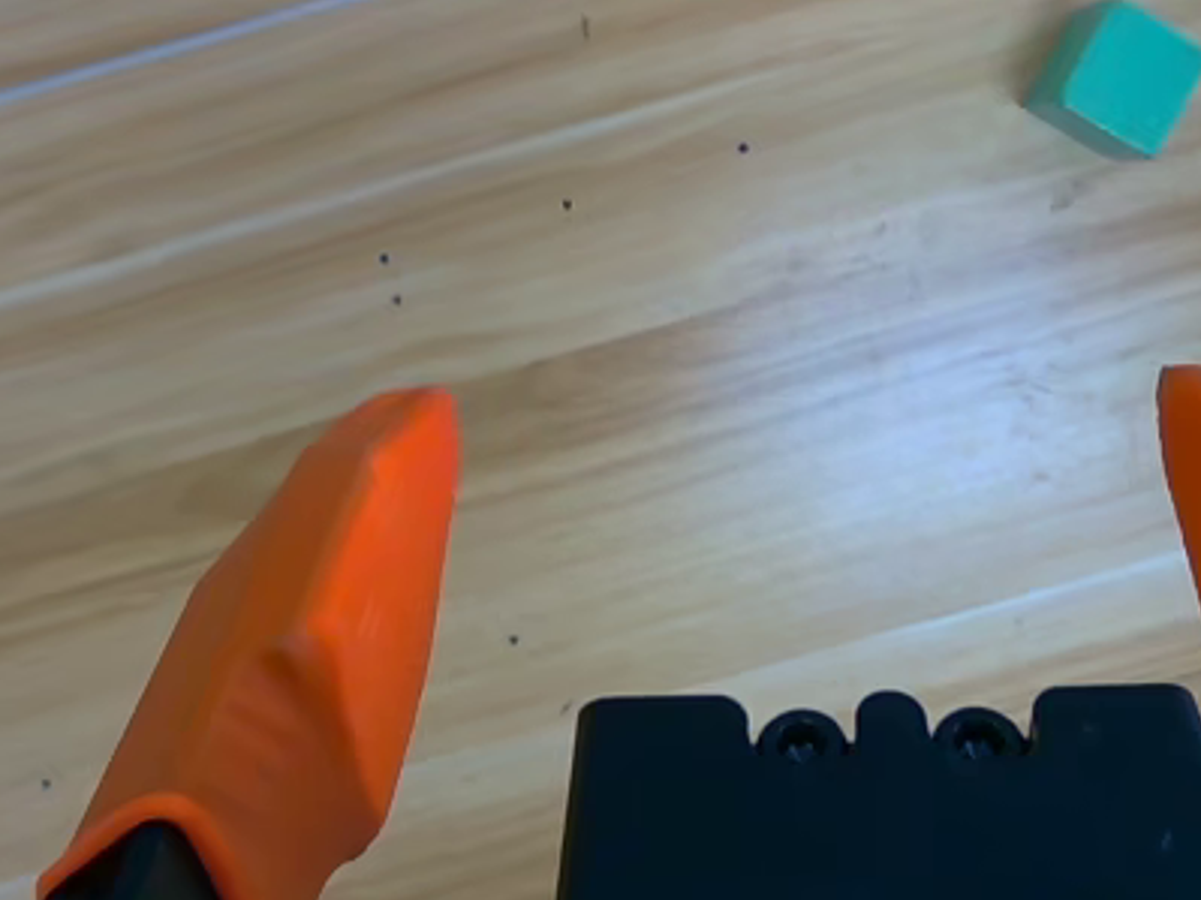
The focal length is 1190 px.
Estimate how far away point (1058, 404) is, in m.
0.450
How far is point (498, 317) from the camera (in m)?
0.436
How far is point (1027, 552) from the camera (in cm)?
45.8
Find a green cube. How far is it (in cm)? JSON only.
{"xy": [1124, 73], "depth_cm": 39.1}
